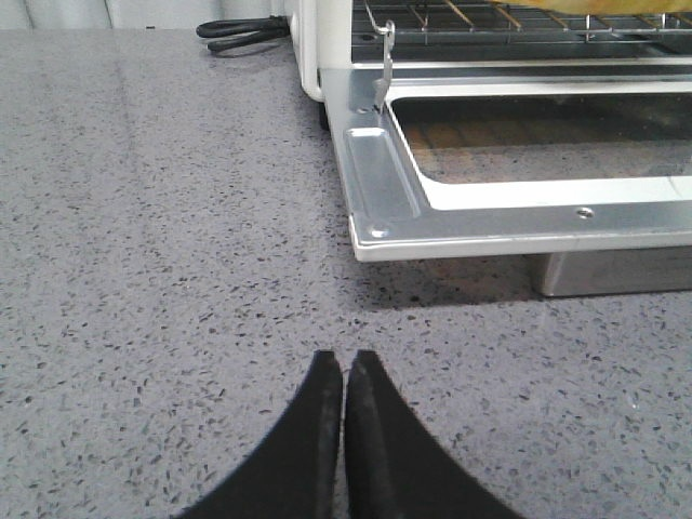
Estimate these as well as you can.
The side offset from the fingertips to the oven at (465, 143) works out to 2.9 inches to the right.
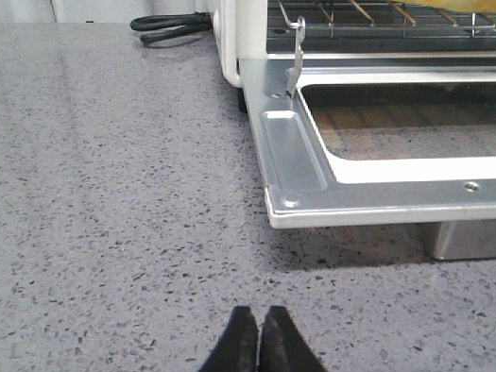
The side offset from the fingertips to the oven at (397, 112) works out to 4.0 inches to the right.
